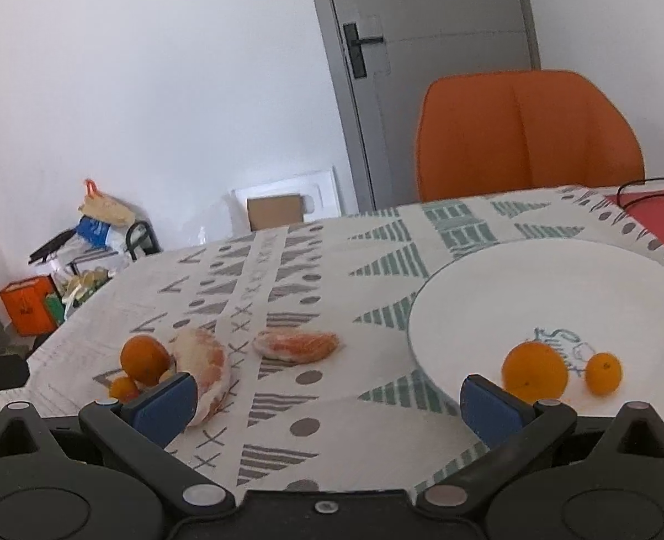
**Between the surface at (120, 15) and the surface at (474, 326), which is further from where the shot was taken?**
The surface at (120, 15)

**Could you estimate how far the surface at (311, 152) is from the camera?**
169.3 cm

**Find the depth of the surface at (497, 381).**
22.8 cm

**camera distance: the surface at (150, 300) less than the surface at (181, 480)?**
No

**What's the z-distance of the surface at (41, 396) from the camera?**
31.0 cm

